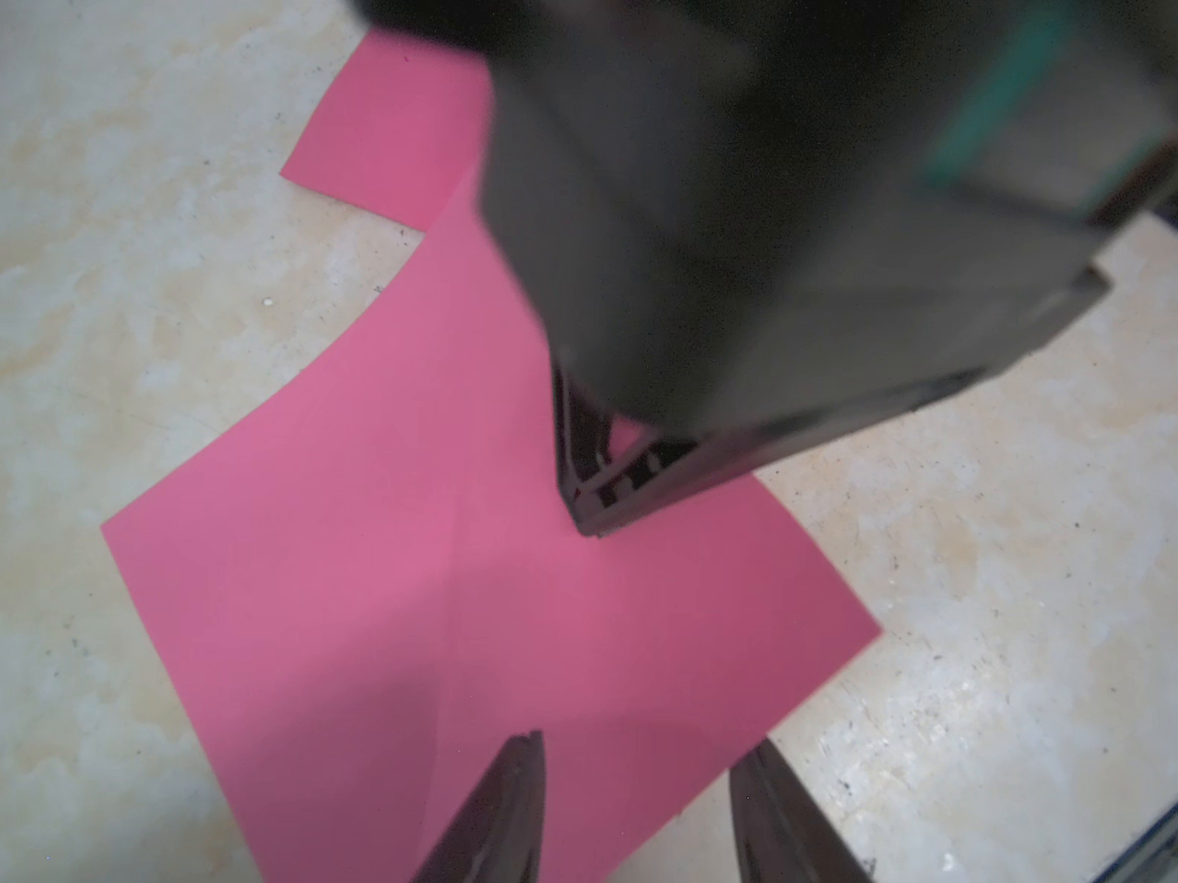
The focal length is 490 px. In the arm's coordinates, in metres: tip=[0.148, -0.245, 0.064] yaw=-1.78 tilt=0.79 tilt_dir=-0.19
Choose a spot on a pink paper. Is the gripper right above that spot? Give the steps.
Pink paper: pixel (387, 149)
Where the gripper would land: (620, 701)
Error right in the picture: about -0.094 m
Error up in the picture: about 0.194 m
Picture right, in the arm's axes = (cos(yaw), sin(yaw)) = (cos(-1.78), sin(-1.78)) = (-0.208, -0.978)
Picture up, in the arm's axes = (-sin(yaw), cos(yaw)) = (0.978, -0.208)
Move = error right * picture right + error up * picture up = -0.094 * (-0.208, -0.978) + 0.194 * (0.978, -0.208) = (0.209, 0.052) m
Goal = tip + move = (0.148, -0.245) + (0.209, 0.052) = (0.357, -0.193) m
Length of the move = sqrt(0.209^2 + 0.052^2) = 0.215 m
Lined up (within 0.02 m)? 0.215 >= 0.02, so no
